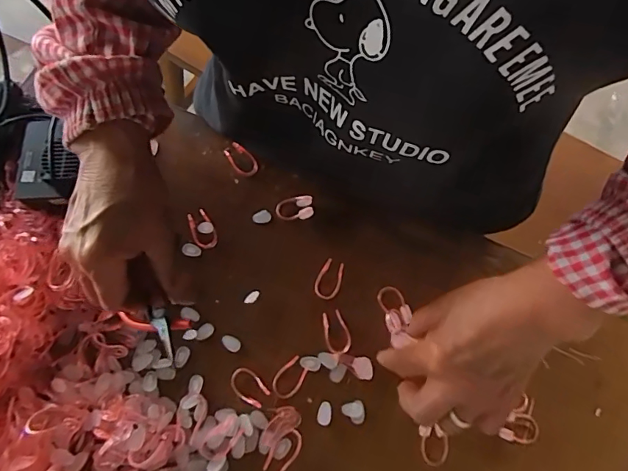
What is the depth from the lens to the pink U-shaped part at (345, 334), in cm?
39.9
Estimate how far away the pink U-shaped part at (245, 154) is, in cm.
45.8
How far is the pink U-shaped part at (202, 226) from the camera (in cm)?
43.0
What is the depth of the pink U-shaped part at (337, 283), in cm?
41.5
